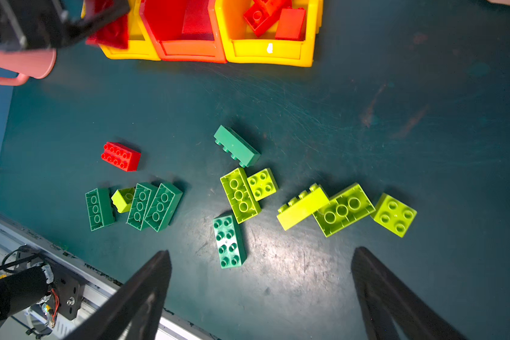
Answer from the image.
Query: how far to the yellow bin @ (246, 48) from gripper tips in each direction
(Unit: m) Format: JSON Use signs: + is left and up and forward.
Result: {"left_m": 0.014, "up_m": 0.083, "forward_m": 0.238}
